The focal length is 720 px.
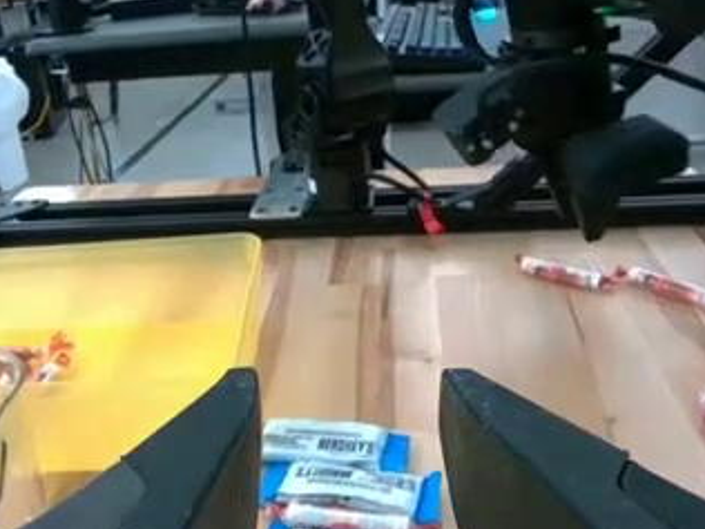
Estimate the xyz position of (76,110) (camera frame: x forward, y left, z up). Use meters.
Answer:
(1.115, 0.439, 0.245)

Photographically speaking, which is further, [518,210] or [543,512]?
[518,210]

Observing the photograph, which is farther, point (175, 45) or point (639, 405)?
point (175, 45)

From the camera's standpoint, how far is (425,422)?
0.428 meters

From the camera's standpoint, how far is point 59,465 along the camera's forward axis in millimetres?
397

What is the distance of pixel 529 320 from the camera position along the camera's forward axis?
1.727 ft

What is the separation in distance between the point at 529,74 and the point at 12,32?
525.3cm

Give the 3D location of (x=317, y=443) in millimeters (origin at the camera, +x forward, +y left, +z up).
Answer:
(401, 20, -99)

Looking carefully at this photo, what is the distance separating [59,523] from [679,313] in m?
0.527

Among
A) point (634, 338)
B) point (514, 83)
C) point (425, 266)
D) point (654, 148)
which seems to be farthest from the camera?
point (425, 266)

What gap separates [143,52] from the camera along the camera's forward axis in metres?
0.999

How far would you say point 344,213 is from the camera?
0.679 metres

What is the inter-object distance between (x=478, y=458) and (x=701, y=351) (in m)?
0.444

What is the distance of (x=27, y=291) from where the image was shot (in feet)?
1.798

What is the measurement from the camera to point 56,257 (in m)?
0.546

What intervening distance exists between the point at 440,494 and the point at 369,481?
36mm

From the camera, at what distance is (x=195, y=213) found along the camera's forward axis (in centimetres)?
72.1

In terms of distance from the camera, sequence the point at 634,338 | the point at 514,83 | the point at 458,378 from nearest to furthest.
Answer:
the point at 458,378 < the point at 514,83 < the point at 634,338

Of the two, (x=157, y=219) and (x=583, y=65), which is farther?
(x=157, y=219)

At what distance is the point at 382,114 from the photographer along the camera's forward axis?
649mm

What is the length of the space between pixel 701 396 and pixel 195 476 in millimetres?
432

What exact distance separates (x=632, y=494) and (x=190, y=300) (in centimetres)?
50.8

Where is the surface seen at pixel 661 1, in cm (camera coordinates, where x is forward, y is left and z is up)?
(38.4, -15.6, 13.4)
